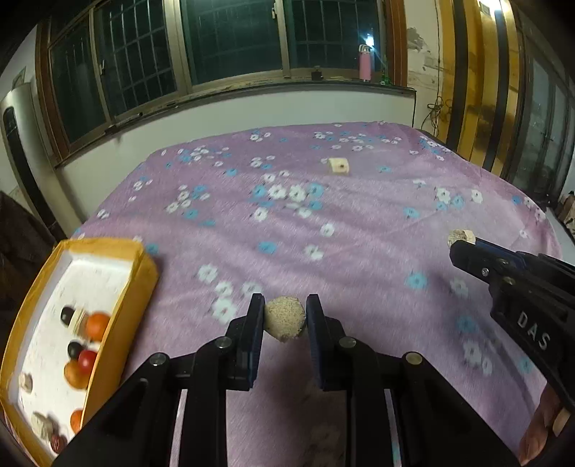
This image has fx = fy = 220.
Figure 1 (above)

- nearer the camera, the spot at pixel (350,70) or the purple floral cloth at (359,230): the purple floral cloth at (359,230)
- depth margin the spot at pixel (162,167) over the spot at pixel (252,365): 37cm
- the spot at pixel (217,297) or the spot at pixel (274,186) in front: the spot at pixel (217,297)
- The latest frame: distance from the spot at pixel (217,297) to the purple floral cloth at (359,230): 16cm
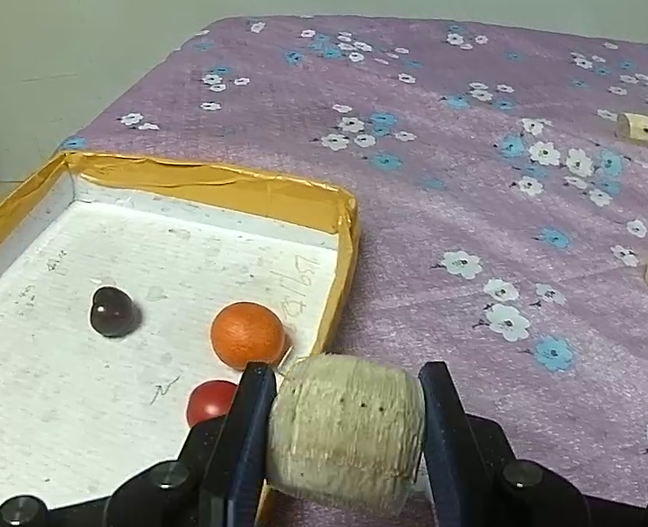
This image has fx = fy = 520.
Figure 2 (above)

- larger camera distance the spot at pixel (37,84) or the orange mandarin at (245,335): the spot at pixel (37,84)
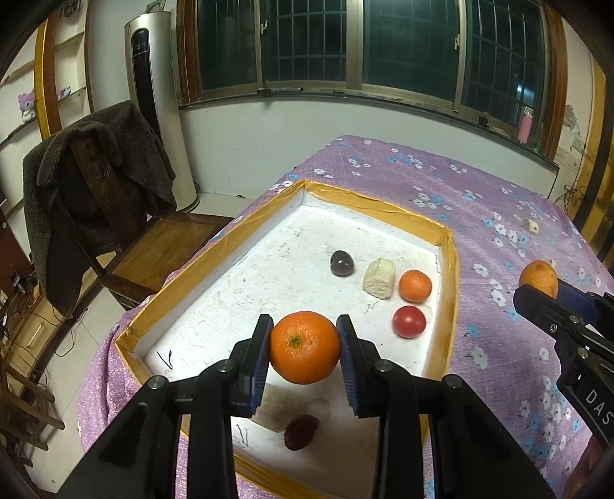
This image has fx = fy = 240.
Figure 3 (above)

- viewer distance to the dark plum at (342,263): 23cm
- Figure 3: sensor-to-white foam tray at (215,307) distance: 21cm
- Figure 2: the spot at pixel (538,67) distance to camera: 52cm
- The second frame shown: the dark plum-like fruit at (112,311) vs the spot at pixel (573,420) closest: the spot at pixel (573,420)
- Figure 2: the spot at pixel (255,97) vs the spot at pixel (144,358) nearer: the spot at pixel (144,358)
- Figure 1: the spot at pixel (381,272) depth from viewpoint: 19cm
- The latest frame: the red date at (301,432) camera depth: 13cm
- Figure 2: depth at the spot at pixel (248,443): 9cm
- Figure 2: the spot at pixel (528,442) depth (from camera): 20cm
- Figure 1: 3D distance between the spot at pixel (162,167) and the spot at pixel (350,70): 114cm
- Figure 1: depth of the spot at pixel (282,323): 10cm
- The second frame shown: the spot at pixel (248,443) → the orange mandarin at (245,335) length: 14cm
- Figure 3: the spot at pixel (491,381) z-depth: 15cm
